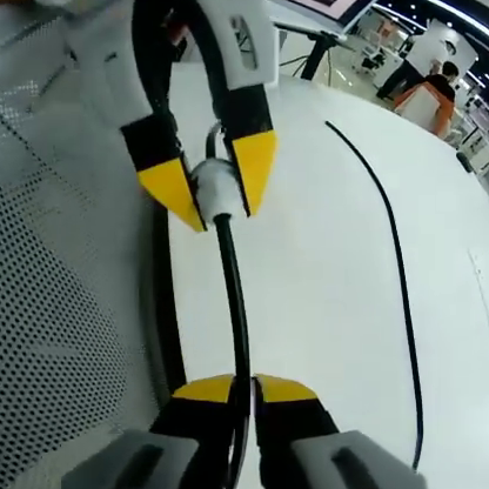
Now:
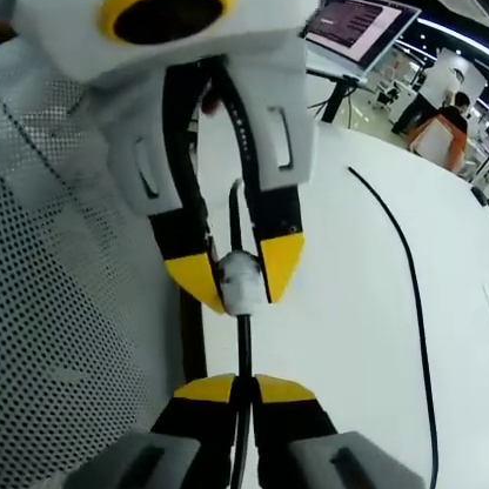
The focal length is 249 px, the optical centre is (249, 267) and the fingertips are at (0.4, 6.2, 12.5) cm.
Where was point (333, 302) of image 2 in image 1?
[310, 257]
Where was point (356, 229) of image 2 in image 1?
[334, 183]
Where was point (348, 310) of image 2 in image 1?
[326, 267]
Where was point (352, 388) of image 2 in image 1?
[331, 352]
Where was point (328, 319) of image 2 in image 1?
[305, 274]
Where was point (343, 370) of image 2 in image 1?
[322, 332]
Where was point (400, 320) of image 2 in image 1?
[381, 281]
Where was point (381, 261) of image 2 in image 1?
[361, 217]
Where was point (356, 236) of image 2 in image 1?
[334, 190]
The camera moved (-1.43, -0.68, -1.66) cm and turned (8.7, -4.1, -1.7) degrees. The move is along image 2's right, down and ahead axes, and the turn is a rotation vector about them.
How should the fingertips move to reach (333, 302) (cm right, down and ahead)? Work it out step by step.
Same point in image 1: (310, 257)
Lens distortion: small
Without the rotation = (310, 257) rotated by (-8.7, 4.1, 1.7) degrees = (329, 297)
Shift in y = 297 - 302 = -5 px, too small to triangulate
Depth by eye ~ 25.1 cm
Right of the camera ~ 8.8 cm
Down from the camera ~ 3.8 cm
Offset = (right, down, depth) - fingertips = (8.8, 3.8, 25.1) - (0.4, 6.2, 12.5) = (8.4, -2.4, 12.6) cm
If I closed now, would that point be between the fingertips? no
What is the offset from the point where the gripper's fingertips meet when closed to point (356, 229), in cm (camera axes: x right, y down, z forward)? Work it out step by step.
Same point in image 1: (334, 183)
Lens distortion: too large to triangulate
Depth by eye ~ 31.9 cm
Right of the camera ~ 14.8 cm
Down from the camera ~ -5.2 cm
Offset = (right, down, depth) - fingertips = (14.8, -5.2, 31.9) - (0.4, 6.2, 12.5) = (14.4, -11.4, 19.4) cm
If I closed now, would that point be between the fingertips? no
